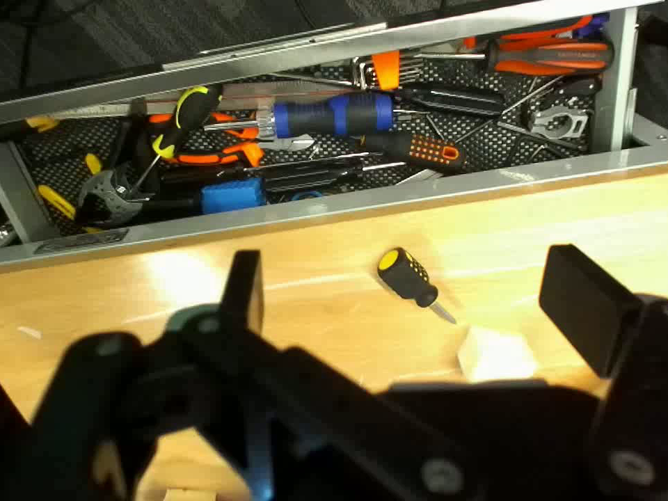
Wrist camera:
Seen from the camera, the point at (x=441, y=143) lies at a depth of 574 millimeters.
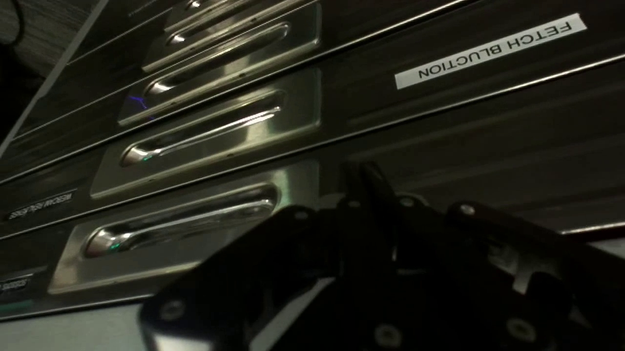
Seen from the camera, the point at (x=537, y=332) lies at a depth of 74 millimeters.
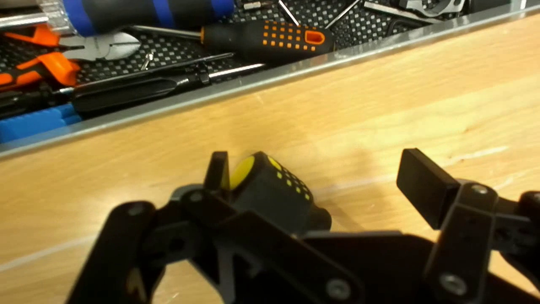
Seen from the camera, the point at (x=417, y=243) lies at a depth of 79 millimeters.
